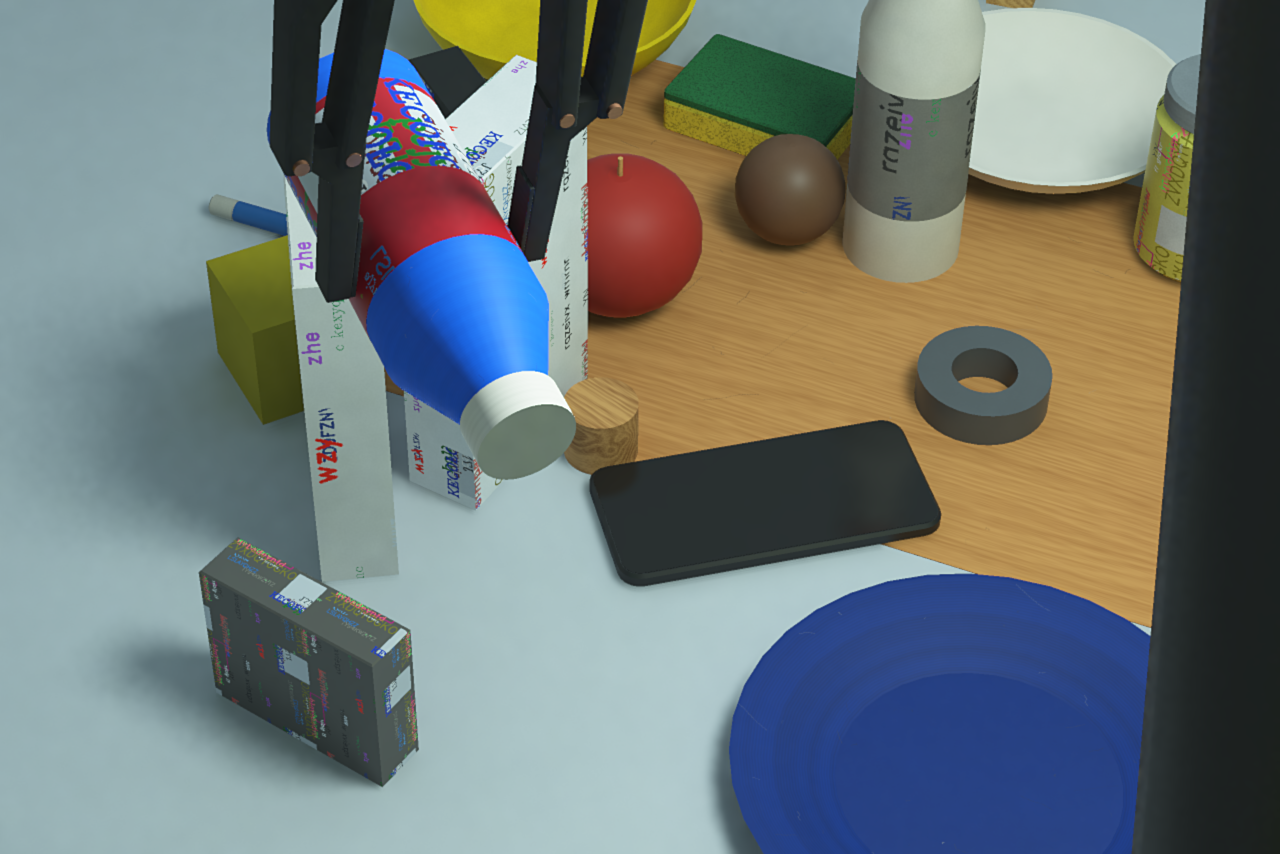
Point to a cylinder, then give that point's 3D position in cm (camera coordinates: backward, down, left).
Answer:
[602, 424], at (-123.8, -0.1, 1.7)

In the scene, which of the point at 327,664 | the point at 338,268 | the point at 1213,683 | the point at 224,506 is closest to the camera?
the point at 1213,683

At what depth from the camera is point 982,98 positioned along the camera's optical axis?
146.9cm

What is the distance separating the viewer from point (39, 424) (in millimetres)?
1279

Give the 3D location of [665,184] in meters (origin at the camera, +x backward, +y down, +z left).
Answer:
(-1.303, -0.118, -0.012)

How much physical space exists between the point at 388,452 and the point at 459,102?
0.255 m

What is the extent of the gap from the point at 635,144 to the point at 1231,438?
2.924ft

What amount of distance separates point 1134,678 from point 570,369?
0.306m

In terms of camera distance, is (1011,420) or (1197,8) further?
(1197,8)

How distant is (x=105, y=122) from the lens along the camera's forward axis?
57.14 inches

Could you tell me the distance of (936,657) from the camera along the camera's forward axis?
46.00 inches

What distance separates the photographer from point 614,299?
130.2 centimetres

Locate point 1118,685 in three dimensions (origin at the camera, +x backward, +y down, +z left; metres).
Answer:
(-1.152, 0.111, -0.206)

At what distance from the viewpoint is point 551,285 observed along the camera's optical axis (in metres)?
1.219

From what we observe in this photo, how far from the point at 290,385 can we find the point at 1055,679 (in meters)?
0.386

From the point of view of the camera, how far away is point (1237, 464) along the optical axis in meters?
0.577

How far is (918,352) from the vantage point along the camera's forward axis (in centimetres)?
132.3
